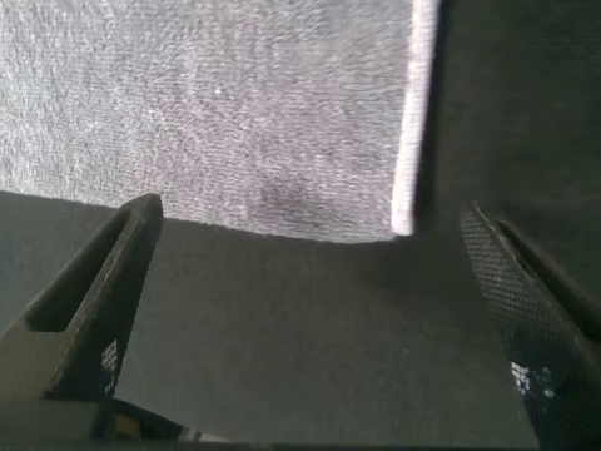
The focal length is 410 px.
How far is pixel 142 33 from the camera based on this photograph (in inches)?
5.51

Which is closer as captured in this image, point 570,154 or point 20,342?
point 20,342

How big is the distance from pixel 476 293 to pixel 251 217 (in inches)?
3.50

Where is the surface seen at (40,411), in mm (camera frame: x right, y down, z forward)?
(-40, 29, 60)

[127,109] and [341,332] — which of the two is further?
[341,332]

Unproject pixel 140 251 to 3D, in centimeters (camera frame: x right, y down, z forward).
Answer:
(-4.2, 0.7, 10.6)

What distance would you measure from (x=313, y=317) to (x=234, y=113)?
9.4 cm

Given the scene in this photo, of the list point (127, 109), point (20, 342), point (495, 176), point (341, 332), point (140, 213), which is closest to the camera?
point (20, 342)

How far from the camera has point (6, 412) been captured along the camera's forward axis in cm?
5.9

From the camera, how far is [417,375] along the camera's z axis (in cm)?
17.6

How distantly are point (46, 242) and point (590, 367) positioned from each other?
0.249 m

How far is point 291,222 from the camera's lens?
0.512 ft

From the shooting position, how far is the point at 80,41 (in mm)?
149

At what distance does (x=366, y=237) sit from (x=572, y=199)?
6.4 cm

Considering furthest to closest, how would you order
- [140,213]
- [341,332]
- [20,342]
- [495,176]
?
[341,332] > [495,176] > [140,213] > [20,342]

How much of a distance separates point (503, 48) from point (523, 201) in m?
0.047

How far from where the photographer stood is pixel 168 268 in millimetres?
200

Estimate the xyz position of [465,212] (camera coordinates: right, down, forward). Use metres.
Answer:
(0.049, -0.004, 0.124)

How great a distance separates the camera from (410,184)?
13.6cm

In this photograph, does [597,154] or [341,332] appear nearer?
[597,154]

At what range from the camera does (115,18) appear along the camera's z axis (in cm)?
14.0

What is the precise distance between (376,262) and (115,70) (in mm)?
123

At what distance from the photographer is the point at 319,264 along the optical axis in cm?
16.8
